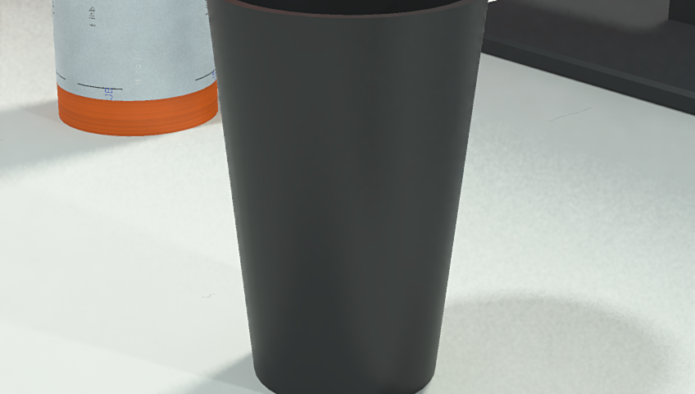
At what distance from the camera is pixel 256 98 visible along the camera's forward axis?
0.382 metres

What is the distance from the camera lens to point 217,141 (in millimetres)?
616

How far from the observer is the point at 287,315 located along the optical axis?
1.332 ft

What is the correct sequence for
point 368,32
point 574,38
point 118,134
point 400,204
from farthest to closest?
point 574,38 > point 118,134 > point 400,204 > point 368,32

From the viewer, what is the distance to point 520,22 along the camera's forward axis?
75.2 centimetres

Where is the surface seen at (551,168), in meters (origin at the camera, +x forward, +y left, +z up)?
(0.589, -0.078, 0.011)

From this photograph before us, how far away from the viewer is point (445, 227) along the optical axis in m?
0.406

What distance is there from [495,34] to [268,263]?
353 mm

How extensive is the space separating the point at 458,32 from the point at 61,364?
151 mm

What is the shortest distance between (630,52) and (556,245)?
20.9cm

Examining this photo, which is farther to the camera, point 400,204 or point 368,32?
point 400,204

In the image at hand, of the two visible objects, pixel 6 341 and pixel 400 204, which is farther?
pixel 6 341

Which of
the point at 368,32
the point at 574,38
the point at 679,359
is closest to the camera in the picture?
the point at 368,32

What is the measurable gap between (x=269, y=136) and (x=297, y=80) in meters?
0.019

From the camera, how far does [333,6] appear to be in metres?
0.433

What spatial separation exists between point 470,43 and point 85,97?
271 millimetres

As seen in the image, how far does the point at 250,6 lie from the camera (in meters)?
0.373

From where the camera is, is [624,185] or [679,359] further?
[624,185]

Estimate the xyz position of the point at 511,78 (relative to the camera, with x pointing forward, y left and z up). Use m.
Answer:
(0.700, -0.075, 0.054)

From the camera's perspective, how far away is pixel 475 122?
0.640 m

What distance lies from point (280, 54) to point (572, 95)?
0.325 metres

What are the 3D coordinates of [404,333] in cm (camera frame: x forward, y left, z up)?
(40.9, -1.5, -3.6)

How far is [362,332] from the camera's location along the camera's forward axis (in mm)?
404
